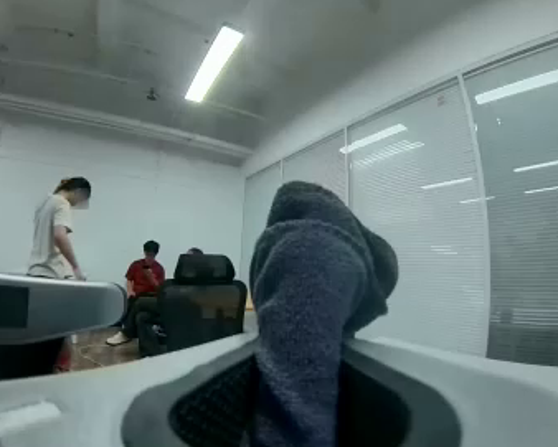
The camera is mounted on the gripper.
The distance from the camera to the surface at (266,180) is 3.5 m.
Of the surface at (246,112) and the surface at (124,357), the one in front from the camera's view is the surface at (124,357).
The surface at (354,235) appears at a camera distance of 0.1 m.
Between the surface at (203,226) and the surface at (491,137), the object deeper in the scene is the surface at (203,226).
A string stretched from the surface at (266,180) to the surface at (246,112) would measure 1.0 m.
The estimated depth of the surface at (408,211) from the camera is 1.7 m.
